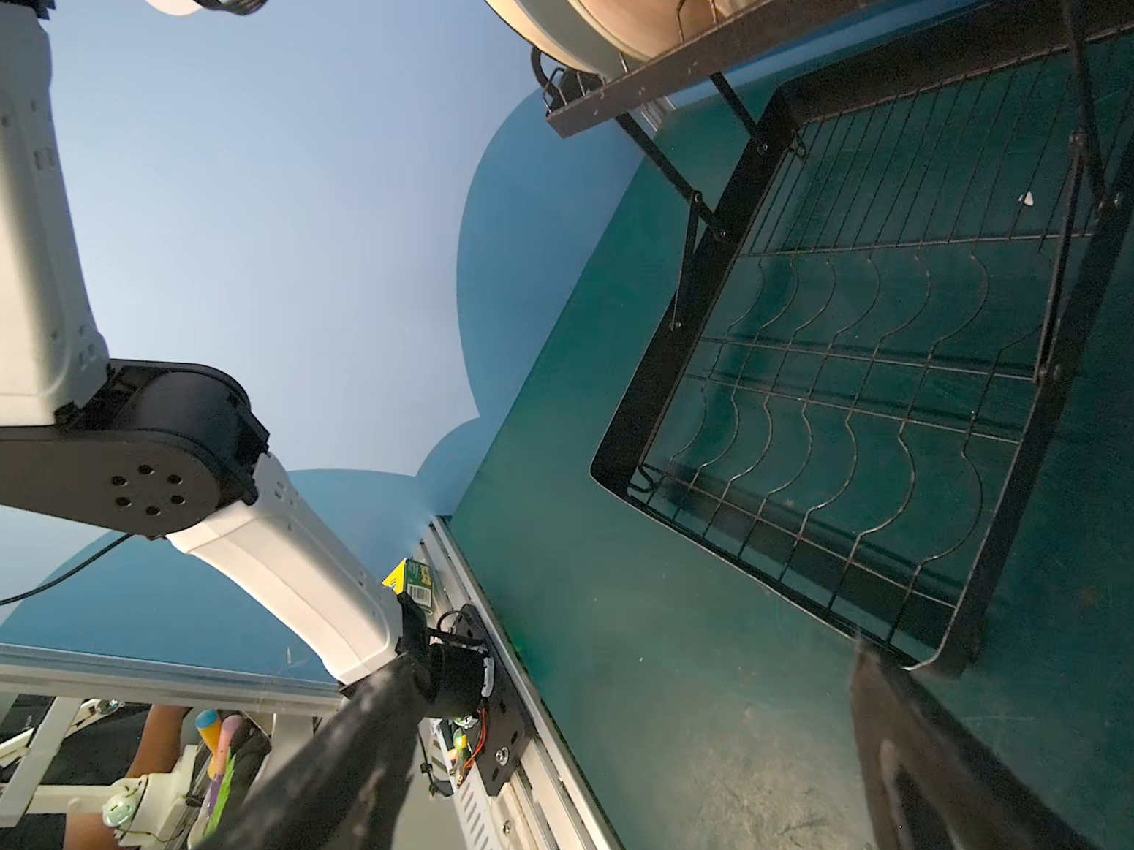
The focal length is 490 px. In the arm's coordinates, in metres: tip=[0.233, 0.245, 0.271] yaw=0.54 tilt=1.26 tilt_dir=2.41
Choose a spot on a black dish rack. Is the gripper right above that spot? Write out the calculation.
Black dish rack: pixel (837, 415)
Going straight down, the gripper lands at: (964, 762)
Error right in the picture ≈ -0.003 m
Error up in the picture ≈ 0.201 m
Picture right, in the arm's axes = (cos(yaw), sin(yaw)) = (cos(0.54), sin(0.54)) = (0.858, 0.514)
Picture up, in the arm's axes = (-sin(yaw), cos(yaw)) = (-0.514, 0.858)
Move = error right × picture right + error up × picture up = -0.003 × (0.858, 0.514) + 0.201 × (-0.514, 0.858) = (-0.106, 0.171) m
Target = tip + move = (0.233, 0.245) + (-0.106, 0.171) = (0.127, 0.416) m
Distance to move = √((-0.106)² + 0.171²) = 0.201 m
Lined up (within 0.02 m)? 0.201 ≥ 0.02, so no
